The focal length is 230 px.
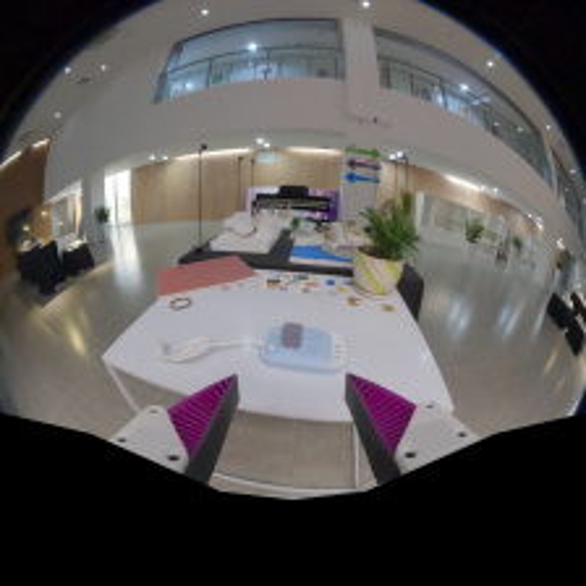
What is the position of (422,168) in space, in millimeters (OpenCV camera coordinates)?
(3350, -3196, 4573)

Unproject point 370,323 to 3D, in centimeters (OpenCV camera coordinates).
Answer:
(21.9, 8.8, 62.3)

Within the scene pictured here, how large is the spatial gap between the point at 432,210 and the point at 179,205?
7.159 meters

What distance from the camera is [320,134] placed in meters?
3.333

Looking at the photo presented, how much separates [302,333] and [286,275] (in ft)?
1.456

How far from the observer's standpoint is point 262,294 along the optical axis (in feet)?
2.444

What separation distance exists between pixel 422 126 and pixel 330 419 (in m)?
4.426

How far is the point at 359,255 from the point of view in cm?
71.3

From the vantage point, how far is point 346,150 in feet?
10.328

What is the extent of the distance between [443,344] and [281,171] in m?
5.281

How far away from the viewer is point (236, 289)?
77.1 cm

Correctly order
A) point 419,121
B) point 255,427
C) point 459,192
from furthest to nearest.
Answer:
1. point 459,192
2. point 419,121
3. point 255,427

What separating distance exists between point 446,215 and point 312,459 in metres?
6.479

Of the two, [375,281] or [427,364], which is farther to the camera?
[375,281]

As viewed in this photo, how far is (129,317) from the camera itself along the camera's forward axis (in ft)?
6.199

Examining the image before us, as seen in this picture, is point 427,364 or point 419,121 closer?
point 427,364

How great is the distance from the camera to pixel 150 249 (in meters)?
3.835

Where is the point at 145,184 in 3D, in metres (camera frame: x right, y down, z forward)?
(-4.691, -3.409, 5.490)

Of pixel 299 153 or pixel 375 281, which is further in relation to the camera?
pixel 299 153

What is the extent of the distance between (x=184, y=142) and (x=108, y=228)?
3.226m

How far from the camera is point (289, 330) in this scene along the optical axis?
466 mm

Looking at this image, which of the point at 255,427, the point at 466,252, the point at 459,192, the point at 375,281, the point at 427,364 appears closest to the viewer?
the point at 427,364

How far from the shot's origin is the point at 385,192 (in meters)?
5.075
